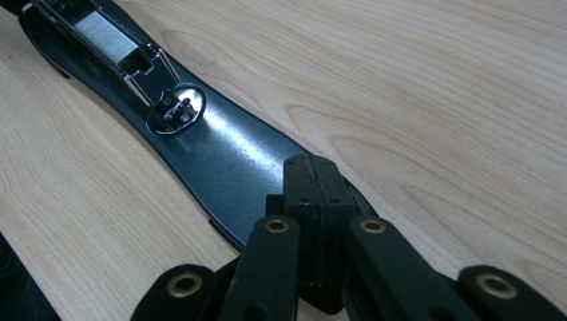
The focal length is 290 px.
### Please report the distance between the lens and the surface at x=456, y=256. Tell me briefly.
Maybe 11.3 cm.

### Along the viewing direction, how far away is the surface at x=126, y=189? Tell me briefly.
Maybe 13.8 cm.

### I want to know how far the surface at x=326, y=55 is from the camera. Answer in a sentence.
Its depth is about 16.0 cm.

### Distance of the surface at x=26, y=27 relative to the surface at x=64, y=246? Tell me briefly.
Straight line: 13.2 cm.

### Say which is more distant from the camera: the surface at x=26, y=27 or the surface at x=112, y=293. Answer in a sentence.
My answer is the surface at x=26, y=27.

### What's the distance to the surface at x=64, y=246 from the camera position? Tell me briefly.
12.9 cm or so.

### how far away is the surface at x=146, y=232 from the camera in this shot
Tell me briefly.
12.9 cm or so.

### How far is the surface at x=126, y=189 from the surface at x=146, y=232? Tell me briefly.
Close to 2.5 cm.

